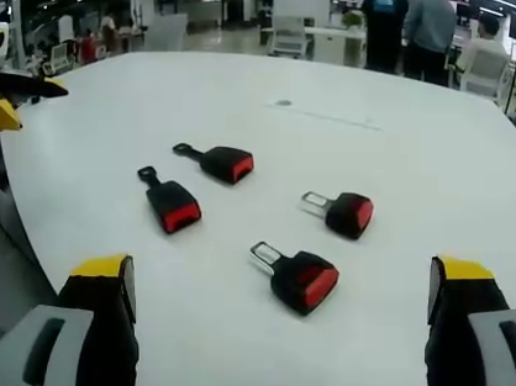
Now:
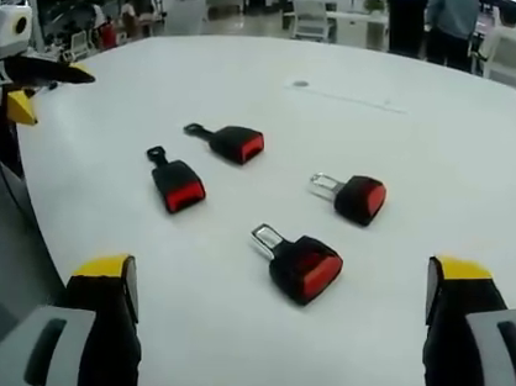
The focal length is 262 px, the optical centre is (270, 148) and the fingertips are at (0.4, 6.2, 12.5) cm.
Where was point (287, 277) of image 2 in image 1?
[289, 290]
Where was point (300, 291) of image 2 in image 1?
[302, 303]
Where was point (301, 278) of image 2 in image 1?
[303, 290]
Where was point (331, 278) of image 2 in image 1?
[328, 289]
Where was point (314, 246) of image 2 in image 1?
[312, 260]
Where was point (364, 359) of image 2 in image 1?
[365, 361]
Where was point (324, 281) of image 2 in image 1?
[322, 293]
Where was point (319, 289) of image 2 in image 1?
[318, 299]
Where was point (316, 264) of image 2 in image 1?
[315, 277]
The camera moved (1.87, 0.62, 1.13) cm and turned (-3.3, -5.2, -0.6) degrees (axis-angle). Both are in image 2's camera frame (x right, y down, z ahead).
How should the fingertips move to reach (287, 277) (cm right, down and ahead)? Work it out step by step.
In image 1: (289, 290)
Lens distortion: significant, but it mostly cancels in the depth
Corrected for the turn = (289, 290) rotated by (3.3, 5.2, 0.6) degrees = (311, 273)
Shift in x = 311 - 287 = 24 px
Pixels from centre = 311 - 270 = 41 px
Depth = (focal length * move right - pixels from centre * move ahead) / shift = (262 * 1.87 - 41 * 1.13) / 24 = (489.94 - 46.33) / 24 = 443.61 / 24 = 18.5 cm
Right of the camera ≈ 1.3 cm
Down from the camera ≈ 10.0 cm
From the fingertips = (right, down, depth) - fingertips = (1.3, 10.0, 18.5) - (0.4, 6.2, 12.5) = (0.9, 3.8, 6.0) cm
If I closed now, would that point be between the fingertips? no
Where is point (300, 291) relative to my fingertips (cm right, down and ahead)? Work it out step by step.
In image 1: (302, 303)
Lens distortion: significant, but it mostly cancels in the depth
Corrected for the turn = (302, 303) rotated by (3.3, 5.2, 0.6) degrees = (324, 286)
Shift in x = 324 - 300 = 24 px
Pixels from centre = 324 - 270 = 54 px
Depth = (focal length * move right - pixels from centre * move ahead) / shift = (262 * 1.87 - 54 * 1.13) / 24 = (489.94 - 61.02) / 24 = 428.92 / 24 = 17.9 cm
Right of the camera ≈ 2.3 cm
Down from the camera ≈ 11.1 cm
From the fingertips = (right, down, depth) - fingertips = (2.3, 11.1, 17.9) - (0.4, 6.2, 12.5) = (1.9, 4.9, 5.4) cm
If I closed now, would that point be between the fingertips? no
